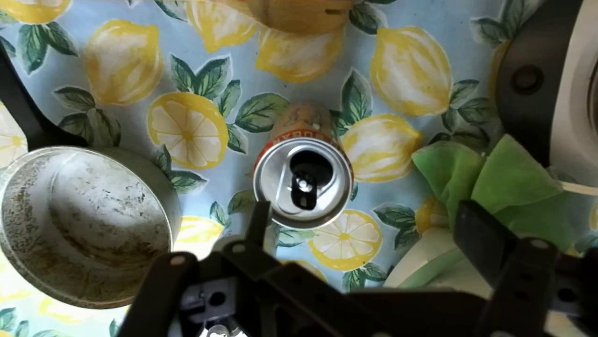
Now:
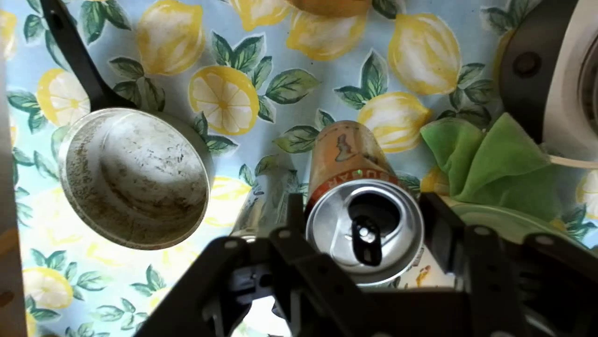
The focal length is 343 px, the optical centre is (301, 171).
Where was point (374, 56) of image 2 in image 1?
[355, 76]
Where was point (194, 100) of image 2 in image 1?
[154, 132]
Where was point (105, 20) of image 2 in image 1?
[48, 46]
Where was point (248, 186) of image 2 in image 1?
[220, 225]
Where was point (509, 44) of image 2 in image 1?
[505, 57]
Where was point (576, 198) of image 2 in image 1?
[590, 226]
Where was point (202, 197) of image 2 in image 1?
[168, 241]
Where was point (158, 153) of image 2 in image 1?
[116, 193]
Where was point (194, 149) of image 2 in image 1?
[151, 189]
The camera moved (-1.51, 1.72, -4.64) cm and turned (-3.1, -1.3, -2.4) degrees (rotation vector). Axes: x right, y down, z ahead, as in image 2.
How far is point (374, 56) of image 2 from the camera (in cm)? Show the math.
Same point in image 1: (355, 76)
Lens distortion: small
With the camera's turn undone = (355, 76) rotated by (3.1, 1.3, 2.4) degrees = (368, 58)
Parallax in x = 368 - 374 = -6 px, too small to triangulate
Estimated depth: about 35.5 cm
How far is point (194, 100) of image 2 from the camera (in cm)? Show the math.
Same point in image 1: (154, 132)
Lens distortion: small
With the camera's turn undone = (154, 132) rotated by (3.1, 1.3, 2.4) degrees = (164, 108)
Parallax in x = 164 - 194 = -30 px
Pixels from centre = 164 - 301 = -137 px
Depth = (focal length * move right - pixels from centre * move ahead) / parallax = (343 * (-1.51) - (-137) * (-4.64)) / (-30) = (-517.93 - 635.68) / (-30) = -1153.61 / (-30) = 38.5 cm
